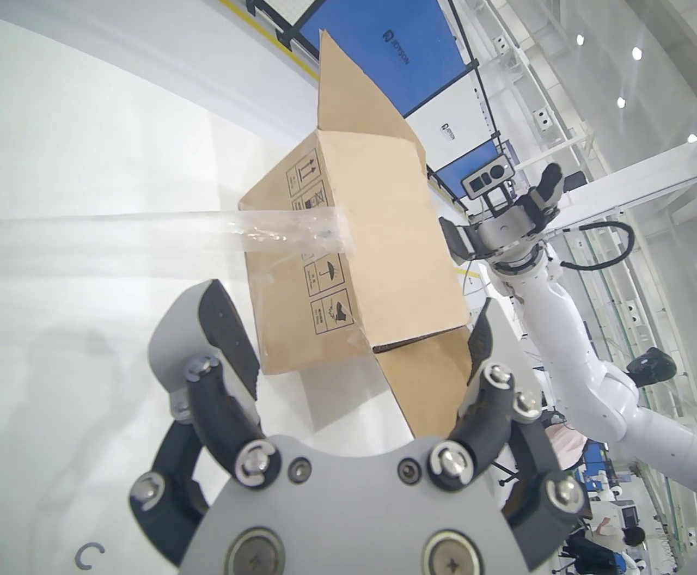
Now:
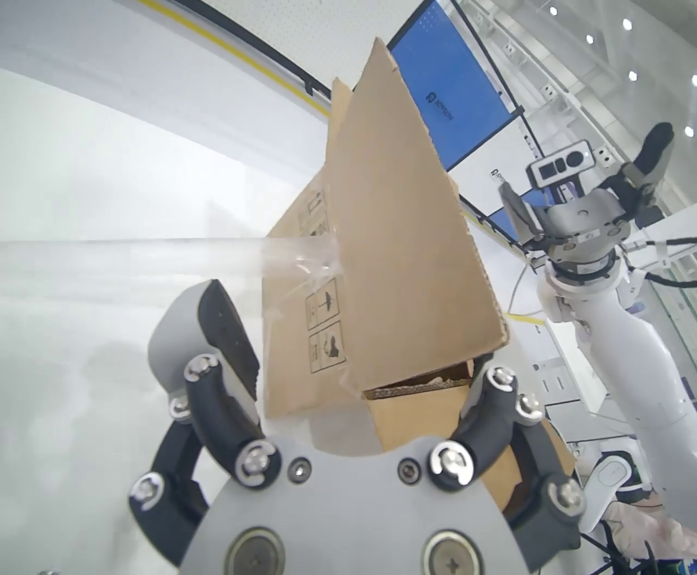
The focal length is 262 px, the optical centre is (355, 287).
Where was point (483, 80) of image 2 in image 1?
[441, 23]
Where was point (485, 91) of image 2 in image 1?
[442, 35]
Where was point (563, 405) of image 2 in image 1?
hidden
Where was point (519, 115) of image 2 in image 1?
[473, 69]
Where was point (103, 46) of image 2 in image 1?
out of view
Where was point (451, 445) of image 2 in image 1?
on the gripper
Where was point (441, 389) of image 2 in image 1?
[420, 340]
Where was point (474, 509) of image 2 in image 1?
on the gripper
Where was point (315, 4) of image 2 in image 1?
out of view
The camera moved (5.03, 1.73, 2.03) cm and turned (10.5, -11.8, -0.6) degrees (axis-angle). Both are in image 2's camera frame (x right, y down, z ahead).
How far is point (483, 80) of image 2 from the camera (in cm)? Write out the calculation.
Match in image 1: (441, 23)
Lens distortion: too large to triangulate
Estimated depth ≈ 209.1 cm
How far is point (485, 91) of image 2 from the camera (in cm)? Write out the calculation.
Match in image 1: (442, 35)
Lens distortion: too large to triangulate
Estimated depth ≈ 216.8 cm
